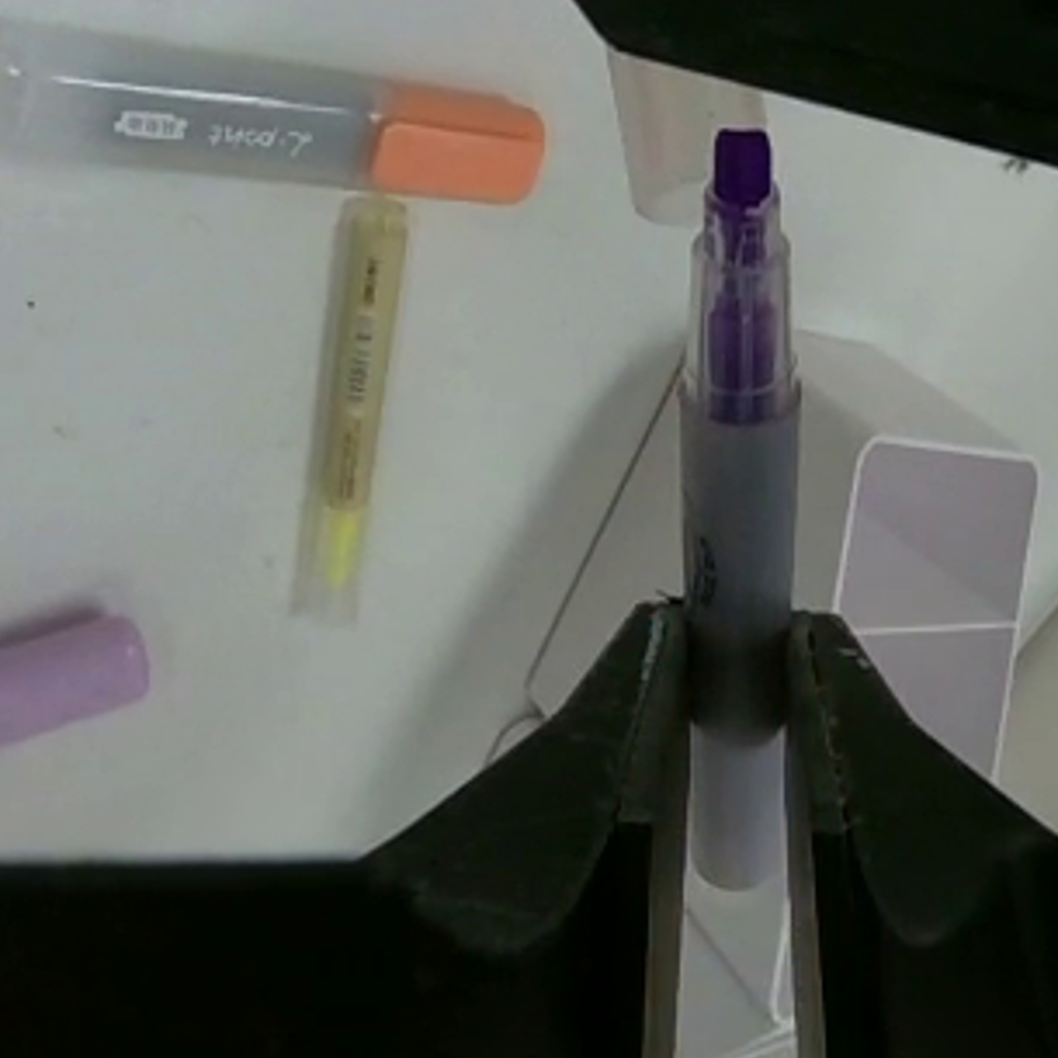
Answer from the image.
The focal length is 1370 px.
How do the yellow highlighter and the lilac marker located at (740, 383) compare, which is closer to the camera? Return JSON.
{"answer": "lilac marker"}
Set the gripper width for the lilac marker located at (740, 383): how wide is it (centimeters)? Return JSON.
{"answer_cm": 1.0}
